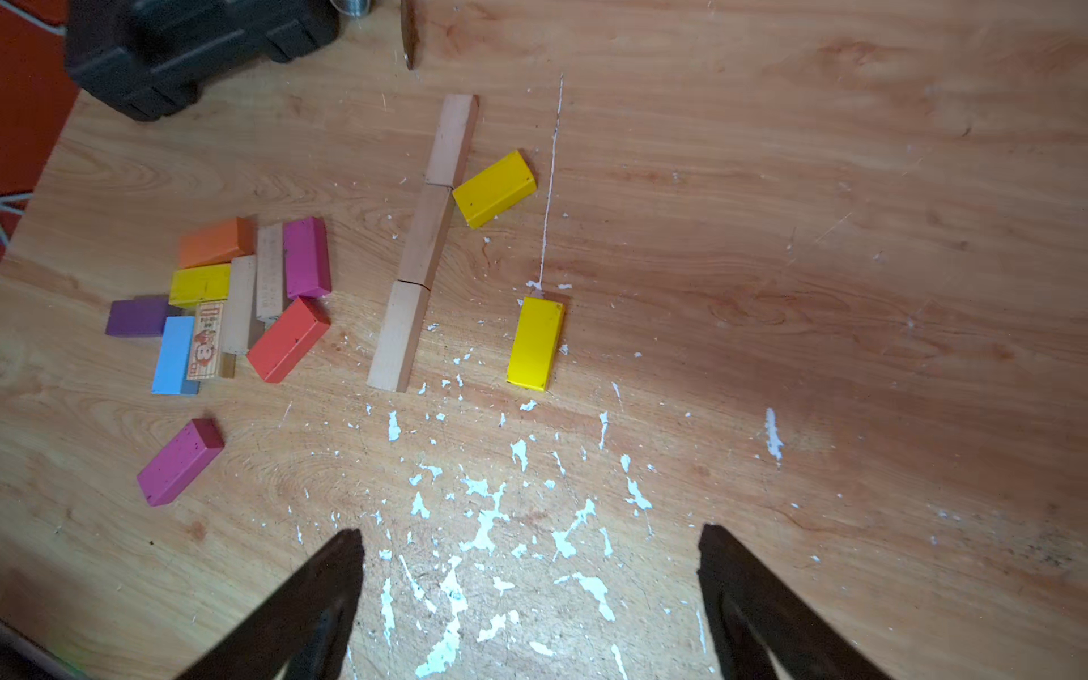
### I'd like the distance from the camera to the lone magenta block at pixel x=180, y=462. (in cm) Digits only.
29.2

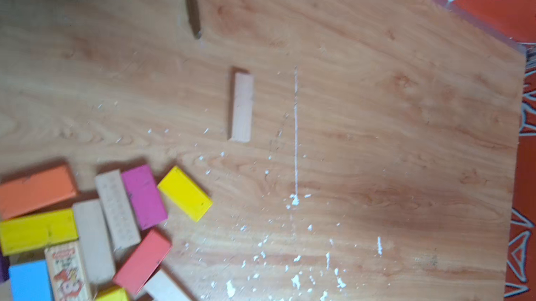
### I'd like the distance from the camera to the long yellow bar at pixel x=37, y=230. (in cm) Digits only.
22.4

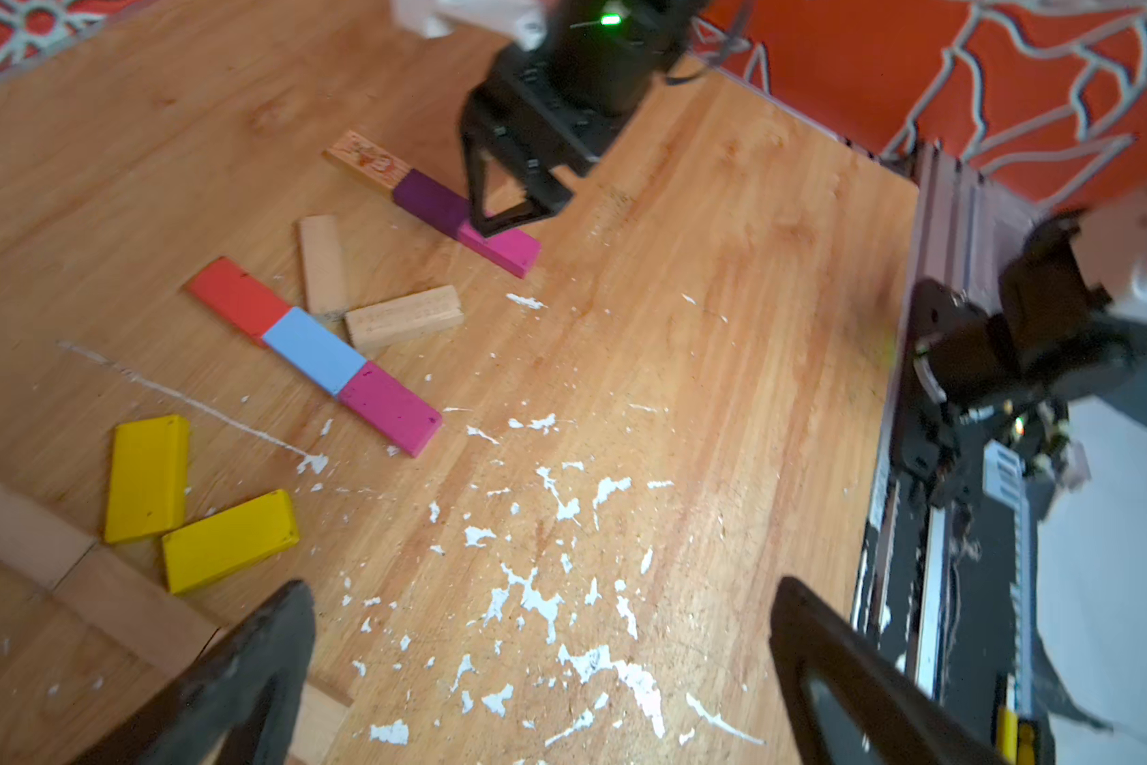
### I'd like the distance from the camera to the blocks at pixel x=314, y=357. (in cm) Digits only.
29.1

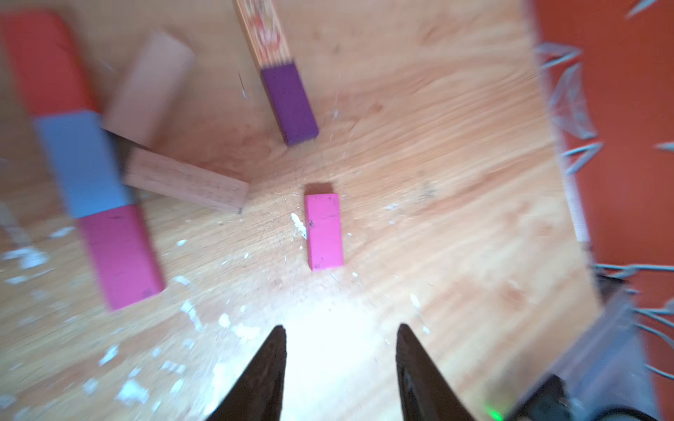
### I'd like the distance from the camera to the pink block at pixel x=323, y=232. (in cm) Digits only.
21.2

